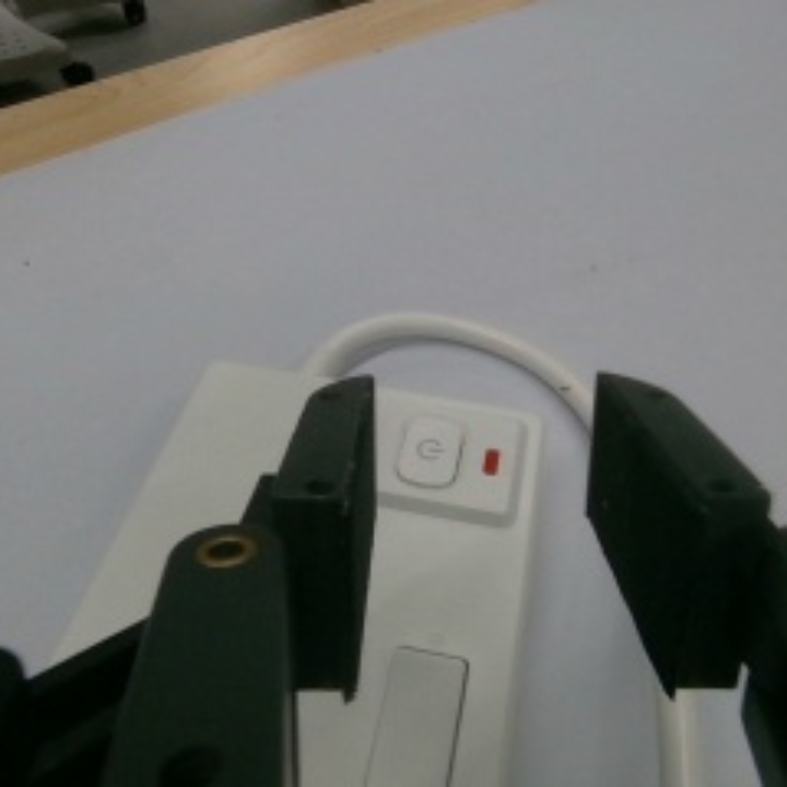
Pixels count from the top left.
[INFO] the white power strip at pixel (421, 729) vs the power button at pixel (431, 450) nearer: the white power strip
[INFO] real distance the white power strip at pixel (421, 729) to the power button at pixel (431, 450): 6 centimeters
